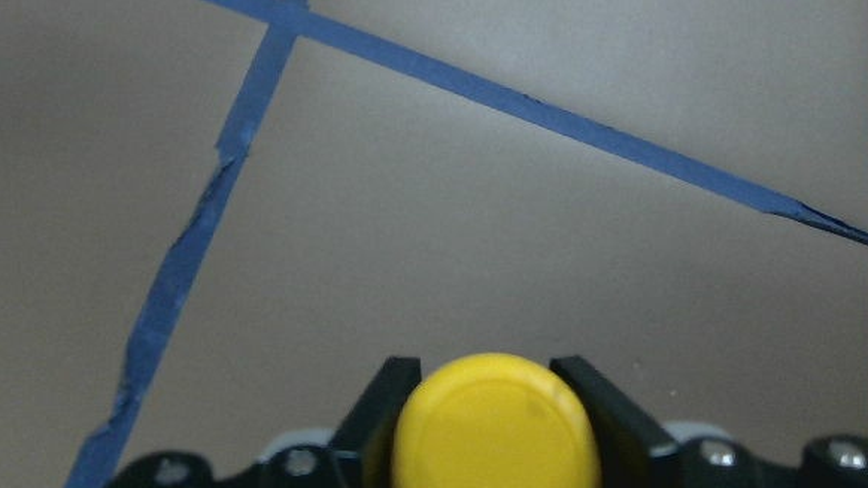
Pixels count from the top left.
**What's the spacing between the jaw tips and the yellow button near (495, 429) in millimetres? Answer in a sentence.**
The yellow button near (495, 429) sits 44 mm from the gripper's fingertips.

